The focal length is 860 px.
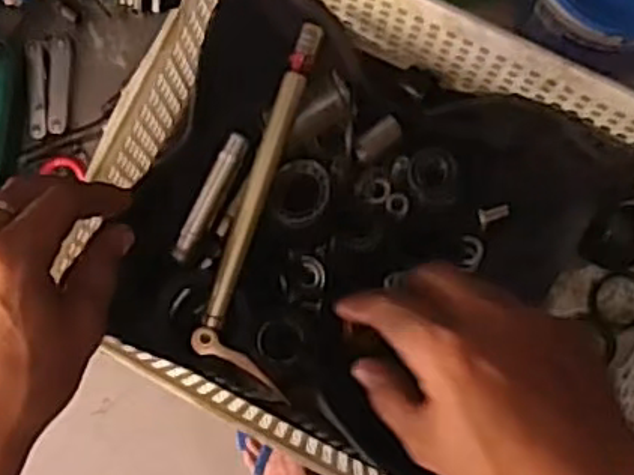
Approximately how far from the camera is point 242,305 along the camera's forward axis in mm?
515

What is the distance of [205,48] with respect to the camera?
1.729 feet

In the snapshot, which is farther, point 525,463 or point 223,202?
point 223,202

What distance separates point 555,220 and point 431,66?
11.5 centimetres

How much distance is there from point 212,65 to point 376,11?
99 mm

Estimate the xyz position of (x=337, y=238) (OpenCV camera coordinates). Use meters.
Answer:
(0.011, 0.002, 0.532)

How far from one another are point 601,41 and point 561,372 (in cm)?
19.4

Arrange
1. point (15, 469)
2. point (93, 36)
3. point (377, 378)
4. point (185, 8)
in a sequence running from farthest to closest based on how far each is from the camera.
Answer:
point (93, 36)
point (185, 8)
point (377, 378)
point (15, 469)

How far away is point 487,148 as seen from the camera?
0.529 m

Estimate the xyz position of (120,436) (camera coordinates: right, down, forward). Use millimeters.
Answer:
(-321, 325, 1348)

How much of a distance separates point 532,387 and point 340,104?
219mm

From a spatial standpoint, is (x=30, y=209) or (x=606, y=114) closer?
(x=30, y=209)

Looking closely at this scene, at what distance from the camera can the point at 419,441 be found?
1.319 feet

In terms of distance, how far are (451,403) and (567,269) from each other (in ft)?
0.610

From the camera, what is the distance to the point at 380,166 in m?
0.546

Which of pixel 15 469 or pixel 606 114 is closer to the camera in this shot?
pixel 15 469

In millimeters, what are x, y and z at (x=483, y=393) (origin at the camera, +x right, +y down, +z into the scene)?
(70, 67, 371)

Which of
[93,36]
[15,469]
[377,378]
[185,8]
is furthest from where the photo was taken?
[93,36]

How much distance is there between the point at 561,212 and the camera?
0.524m

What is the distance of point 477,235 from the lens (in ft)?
1.756

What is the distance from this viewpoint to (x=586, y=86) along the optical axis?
48.4 centimetres

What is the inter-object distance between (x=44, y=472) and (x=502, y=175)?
1.048m

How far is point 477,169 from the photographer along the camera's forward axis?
0.531 m
